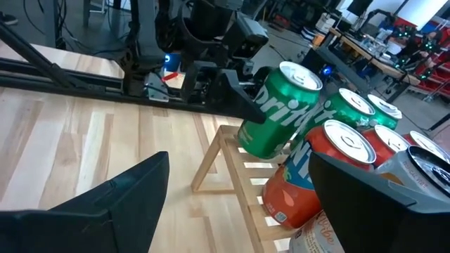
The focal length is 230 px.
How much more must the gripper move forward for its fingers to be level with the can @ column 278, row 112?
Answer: about 153 millimeters
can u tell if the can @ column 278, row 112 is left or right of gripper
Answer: right
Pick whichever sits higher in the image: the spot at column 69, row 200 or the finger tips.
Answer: the finger tips
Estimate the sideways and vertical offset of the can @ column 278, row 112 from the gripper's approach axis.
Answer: right 52 millimeters / down 24 millimeters
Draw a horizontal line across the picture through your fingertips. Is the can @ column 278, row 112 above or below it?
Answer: above
